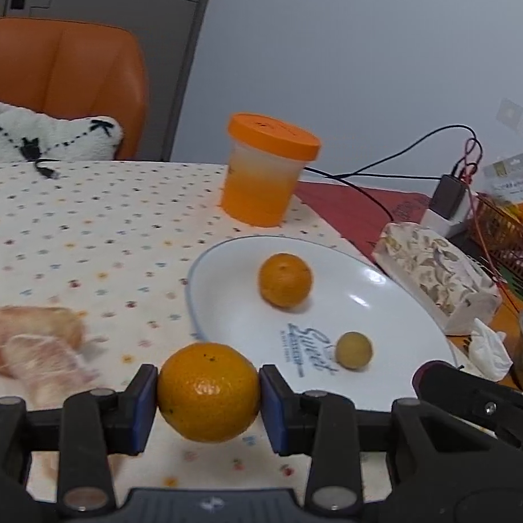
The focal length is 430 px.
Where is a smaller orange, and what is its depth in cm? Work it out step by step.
Pixel: (286, 280)
Opposite edges: (260, 268), (309, 292)
Span in the image = √((309 - 260)² + (292 - 268)²) = 55 px
Physical span ≈ 4.2 cm
Distance = focal length × physical span / span in the image = 430 × 4.2 / 55 = 32.8 cm
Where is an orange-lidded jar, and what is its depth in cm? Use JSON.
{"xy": [270, 154], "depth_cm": 41.2}
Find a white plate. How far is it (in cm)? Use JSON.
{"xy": [352, 295], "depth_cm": 35.0}
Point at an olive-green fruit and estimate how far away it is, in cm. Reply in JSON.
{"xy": [352, 349], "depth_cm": 28.2}
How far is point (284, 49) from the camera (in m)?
1.20
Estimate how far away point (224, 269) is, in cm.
31.7
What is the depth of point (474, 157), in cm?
74.5
